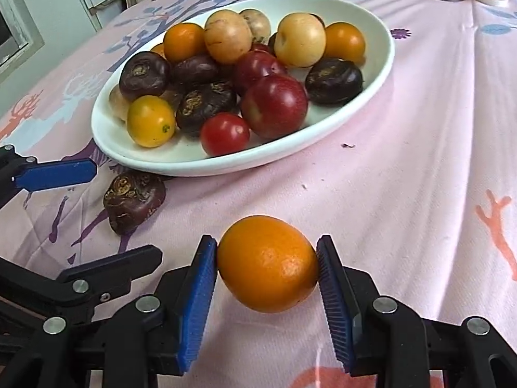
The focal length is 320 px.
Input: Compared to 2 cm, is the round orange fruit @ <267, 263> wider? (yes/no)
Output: yes
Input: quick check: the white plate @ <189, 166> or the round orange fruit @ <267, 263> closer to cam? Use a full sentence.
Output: Checking the white plate @ <189, 166> against the round orange fruit @ <267, 263>, the one with less depth is the round orange fruit.
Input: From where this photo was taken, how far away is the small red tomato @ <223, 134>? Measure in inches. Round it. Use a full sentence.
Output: Relative to the camera, the small red tomato @ <223, 134> sits at a depth of 7 in.
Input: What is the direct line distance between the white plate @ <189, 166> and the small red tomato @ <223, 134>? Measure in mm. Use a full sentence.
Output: Measured point to point, the white plate @ <189, 166> and the small red tomato @ <223, 134> are 31 mm apart.
